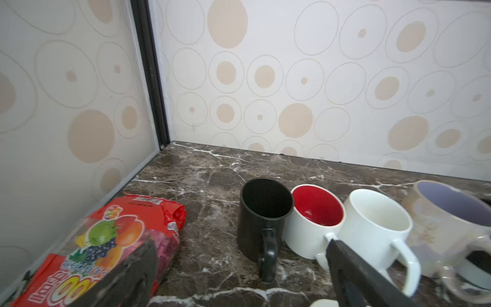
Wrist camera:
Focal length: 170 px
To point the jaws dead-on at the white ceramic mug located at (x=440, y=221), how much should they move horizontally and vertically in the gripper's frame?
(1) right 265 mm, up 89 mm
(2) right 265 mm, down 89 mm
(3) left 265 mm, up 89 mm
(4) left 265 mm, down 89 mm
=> (2) right 265 mm, down 89 mm
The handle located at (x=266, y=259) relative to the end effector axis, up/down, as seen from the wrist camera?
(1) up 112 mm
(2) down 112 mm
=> (2) down 112 mm
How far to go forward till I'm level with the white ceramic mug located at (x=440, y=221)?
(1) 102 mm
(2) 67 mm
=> (1) 102 mm
